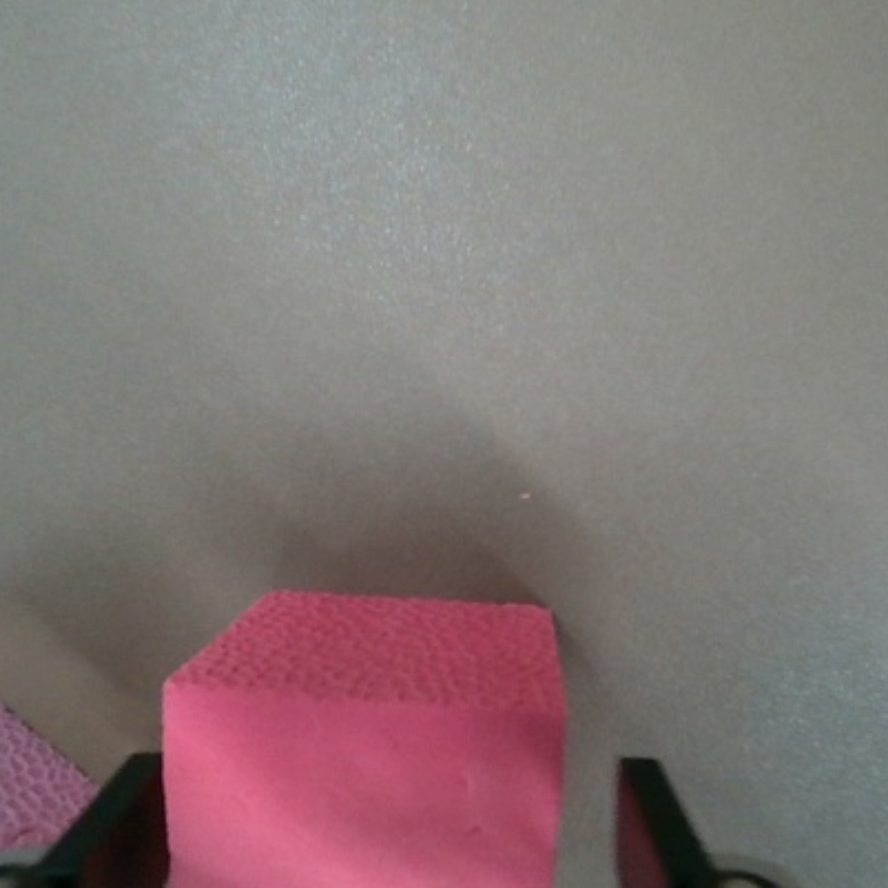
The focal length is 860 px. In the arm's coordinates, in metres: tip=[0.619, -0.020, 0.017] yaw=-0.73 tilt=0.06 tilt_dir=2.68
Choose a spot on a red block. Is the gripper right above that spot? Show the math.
Red block: at (362, 802)
Where the gripper would land: (393, 814)
Error right in the image: about 0.000 m
Error up in the image: about 0.020 m
Image right, in the arm's axes = (cos(yaw), sin(yaw)) = (cos(-0.73), sin(-0.73)) = (0.745, -0.667)
Image up, in the arm's axes = (-sin(yaw), cos(yaw)) = (0.667, 0.745)
Move = error right * image right + error up * image up = 0.000 * (0.745, -0.667) + 0.020 * (0.667, 0.745) = (0.013, 0.015) m
Goal = tip + move = (0.619, -0.020) + (0.013, 0.015) = (0.632, -0.005) m
Length of the move = sqrt(0.013^2 + 0.015^2) = 0.01985 m
Lined up (within 0.02 m)? 0.01985 < 0.02, so yes
